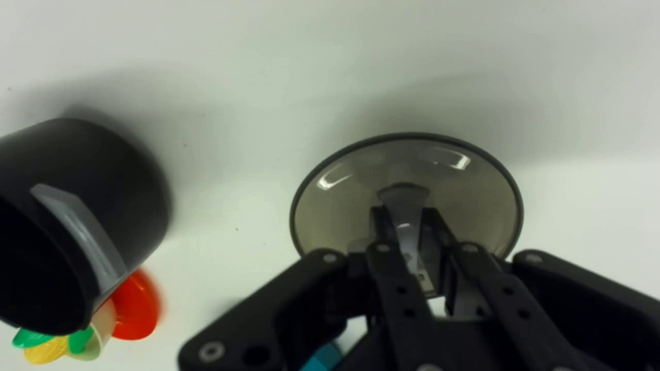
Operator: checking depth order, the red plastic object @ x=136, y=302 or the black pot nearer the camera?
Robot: black pot
